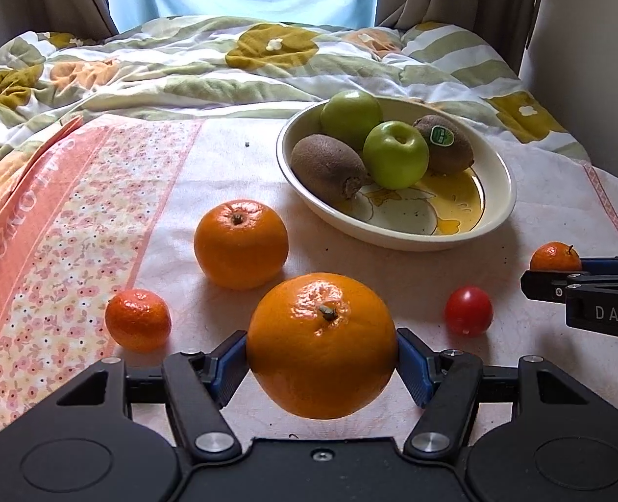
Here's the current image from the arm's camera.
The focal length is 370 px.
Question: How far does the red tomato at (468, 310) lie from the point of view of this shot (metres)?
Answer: 0.201 metres

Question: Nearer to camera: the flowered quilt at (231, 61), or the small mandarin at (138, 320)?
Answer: The small mandarin

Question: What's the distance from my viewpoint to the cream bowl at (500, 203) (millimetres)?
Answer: 261 millimetres

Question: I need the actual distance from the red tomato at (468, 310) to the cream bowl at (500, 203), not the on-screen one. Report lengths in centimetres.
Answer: 11.0 centimetres

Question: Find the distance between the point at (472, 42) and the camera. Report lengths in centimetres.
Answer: 91.4 centimetres

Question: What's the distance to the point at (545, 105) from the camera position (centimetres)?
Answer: 104.8 centimetres

